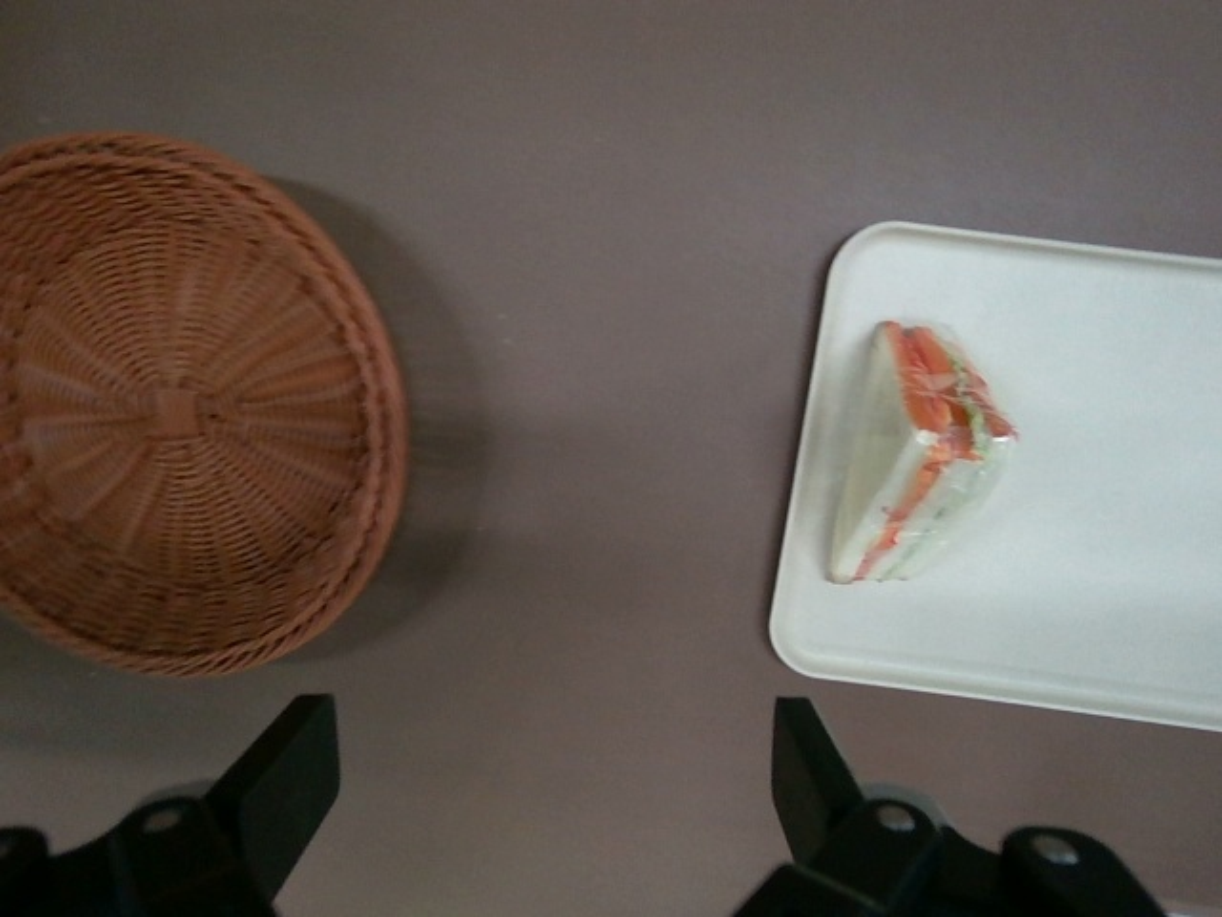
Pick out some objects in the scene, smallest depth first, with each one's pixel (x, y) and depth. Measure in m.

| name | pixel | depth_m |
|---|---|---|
| wrapped sandwich | [930, 444] | 0.322 |
| white rectangular tray | [1091, 581] | 0.433 |
| brown wicker basket | [203, 438] | 0.434 |

